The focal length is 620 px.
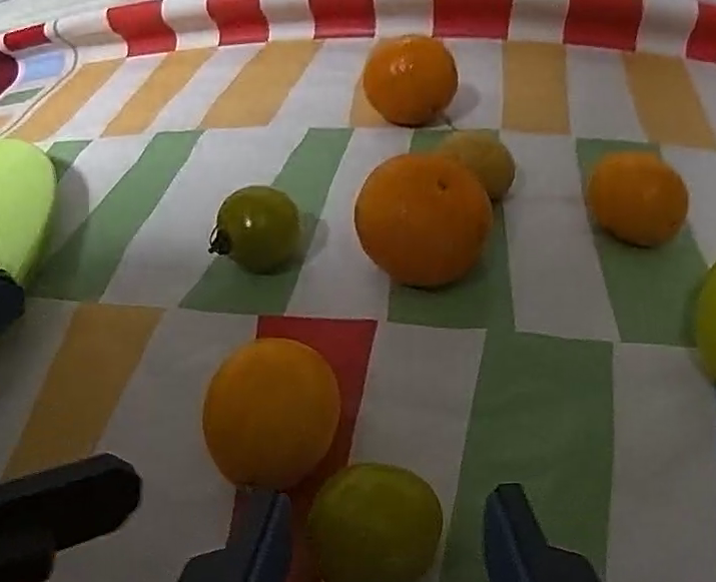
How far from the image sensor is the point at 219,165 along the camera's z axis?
0.845 ft

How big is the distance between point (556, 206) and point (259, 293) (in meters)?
0.109

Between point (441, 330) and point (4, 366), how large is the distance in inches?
5.76

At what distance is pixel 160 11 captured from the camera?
34.9 cm

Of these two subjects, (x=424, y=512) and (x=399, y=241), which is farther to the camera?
(x=399, y=241)

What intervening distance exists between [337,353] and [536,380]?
5.6cm

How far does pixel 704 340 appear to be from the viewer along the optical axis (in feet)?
0.478

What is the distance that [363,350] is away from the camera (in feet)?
0.578

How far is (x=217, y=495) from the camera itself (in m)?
0.146

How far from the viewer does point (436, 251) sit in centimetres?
17.4

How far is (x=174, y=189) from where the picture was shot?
0.816 ft

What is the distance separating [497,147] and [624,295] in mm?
69

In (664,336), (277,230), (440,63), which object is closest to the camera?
(664,336)

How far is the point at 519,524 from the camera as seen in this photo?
10.1 centimetres

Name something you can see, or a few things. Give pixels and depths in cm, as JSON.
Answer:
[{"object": "small green fruit", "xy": [375, 528], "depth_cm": 11.5}, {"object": "striped cloth", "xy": [578, 406], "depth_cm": 15.4}, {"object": "orange", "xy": [271, 412], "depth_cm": 13.4}]

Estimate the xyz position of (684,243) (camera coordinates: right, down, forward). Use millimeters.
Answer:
(114, -18, 196)

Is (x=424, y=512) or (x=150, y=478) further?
(x=150, y=478)

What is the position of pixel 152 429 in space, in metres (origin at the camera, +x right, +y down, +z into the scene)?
(-0.057, 0.038, 0.162)
